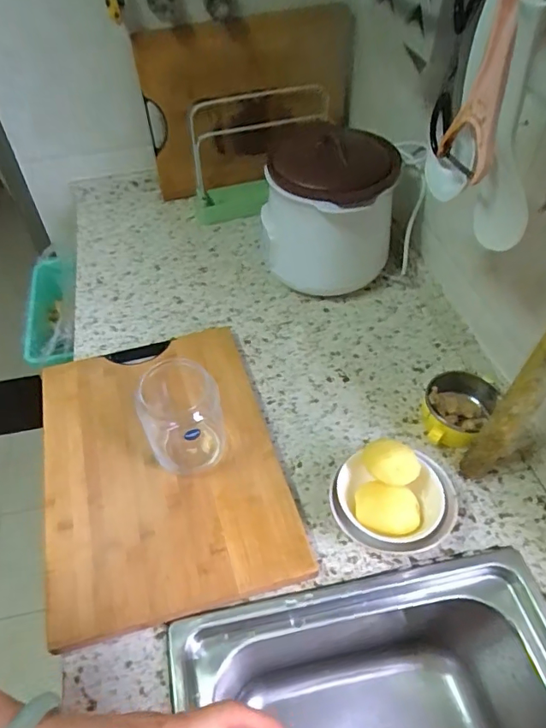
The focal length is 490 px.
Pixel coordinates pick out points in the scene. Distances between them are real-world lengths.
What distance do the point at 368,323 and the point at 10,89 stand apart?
94.2 centimetres

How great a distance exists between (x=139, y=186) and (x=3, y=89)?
37.6 cm

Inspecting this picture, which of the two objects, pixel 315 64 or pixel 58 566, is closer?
pixel 58 566

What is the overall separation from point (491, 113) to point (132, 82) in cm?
86.8

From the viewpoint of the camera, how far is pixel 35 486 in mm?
1451

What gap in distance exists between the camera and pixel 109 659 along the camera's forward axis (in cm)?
48.7

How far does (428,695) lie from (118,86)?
122.9 cm

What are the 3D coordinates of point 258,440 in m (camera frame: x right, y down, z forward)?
(-0.022, 0.103, 0.654)

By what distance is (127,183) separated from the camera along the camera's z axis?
1.049 meters

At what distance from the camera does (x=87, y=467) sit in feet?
2.003

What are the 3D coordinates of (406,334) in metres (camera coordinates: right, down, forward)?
(0.205, -0.043, 0.793)

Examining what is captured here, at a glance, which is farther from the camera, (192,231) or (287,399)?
(192,231)

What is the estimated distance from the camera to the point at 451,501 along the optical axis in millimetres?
546

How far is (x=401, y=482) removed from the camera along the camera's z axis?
53.4 centimetres

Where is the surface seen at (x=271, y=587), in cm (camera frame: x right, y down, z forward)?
(-0.3, 24.2, 52.2)

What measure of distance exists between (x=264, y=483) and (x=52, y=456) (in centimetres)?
28.0

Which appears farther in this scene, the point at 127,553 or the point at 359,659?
the point at 359,659

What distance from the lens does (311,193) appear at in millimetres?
711

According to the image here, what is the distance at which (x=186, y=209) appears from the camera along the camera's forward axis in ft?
3.369

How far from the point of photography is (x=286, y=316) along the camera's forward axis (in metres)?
0.817

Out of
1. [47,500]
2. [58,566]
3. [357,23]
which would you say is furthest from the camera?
[357,23]

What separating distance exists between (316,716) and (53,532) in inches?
16.18

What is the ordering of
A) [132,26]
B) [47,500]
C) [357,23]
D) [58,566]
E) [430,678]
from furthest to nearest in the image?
[357,23]
[132,26]
[430,678]
[47,500]
[58,566]
